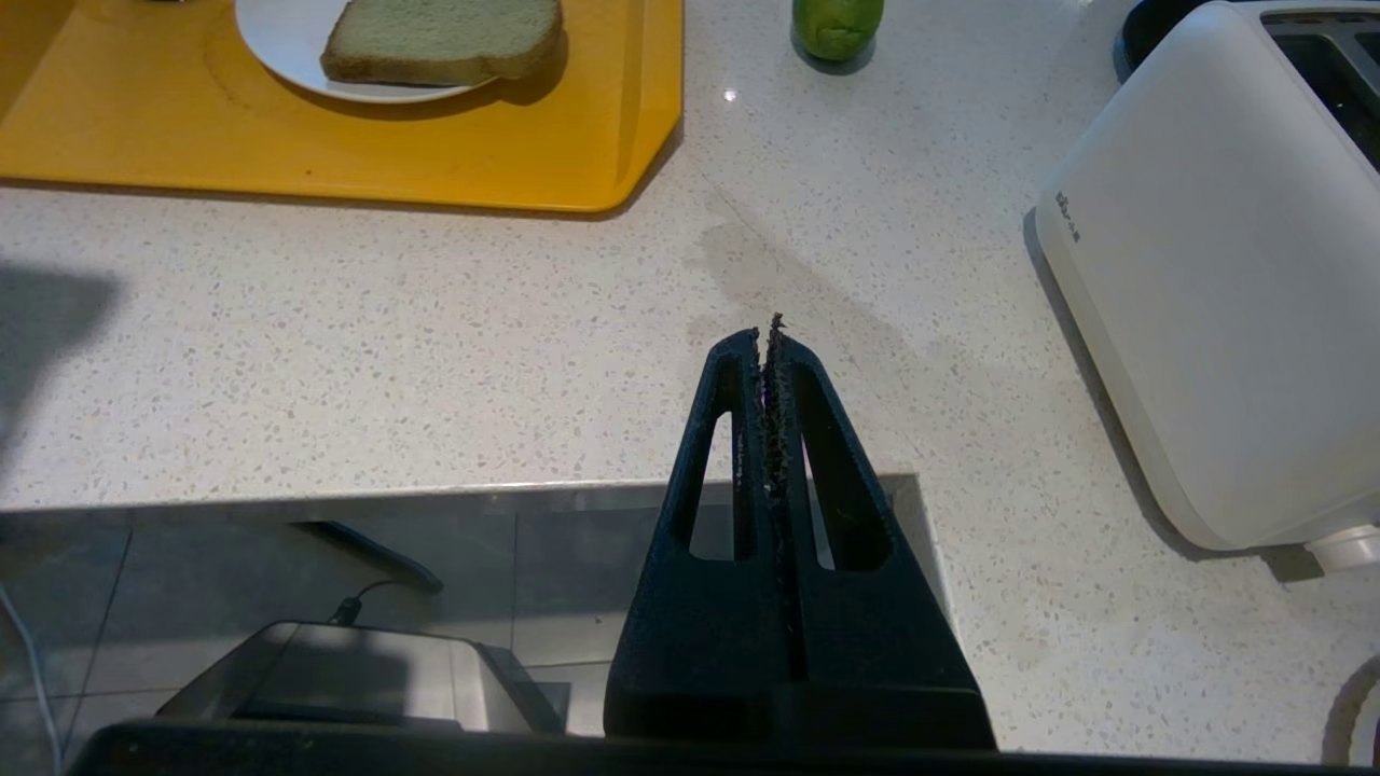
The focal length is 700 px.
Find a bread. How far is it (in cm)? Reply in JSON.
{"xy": [404, 41], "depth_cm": 42.0}
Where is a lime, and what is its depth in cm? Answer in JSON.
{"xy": [845, 33], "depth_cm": 46.2}
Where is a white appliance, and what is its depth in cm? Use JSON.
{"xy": [1210, 206], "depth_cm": 30.2}
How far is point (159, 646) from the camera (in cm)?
103.7
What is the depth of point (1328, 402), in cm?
26.0
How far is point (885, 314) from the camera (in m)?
0.41
